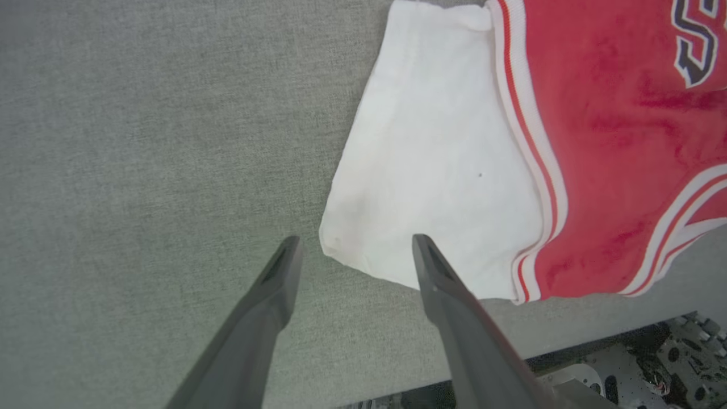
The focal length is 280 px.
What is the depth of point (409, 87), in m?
0.150
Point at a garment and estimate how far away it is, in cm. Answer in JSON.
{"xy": [433, 178], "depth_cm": 15.6}
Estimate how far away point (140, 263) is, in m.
0.142
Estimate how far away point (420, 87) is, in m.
0.151
